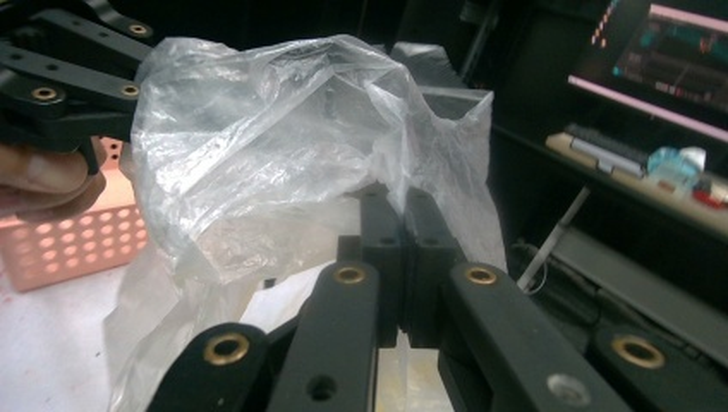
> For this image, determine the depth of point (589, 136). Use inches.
48.4
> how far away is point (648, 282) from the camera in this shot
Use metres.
1.356
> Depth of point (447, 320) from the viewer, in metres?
0.075
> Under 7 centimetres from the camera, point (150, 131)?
no
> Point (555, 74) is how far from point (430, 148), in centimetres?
183.7
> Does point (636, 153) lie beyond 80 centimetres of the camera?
yes
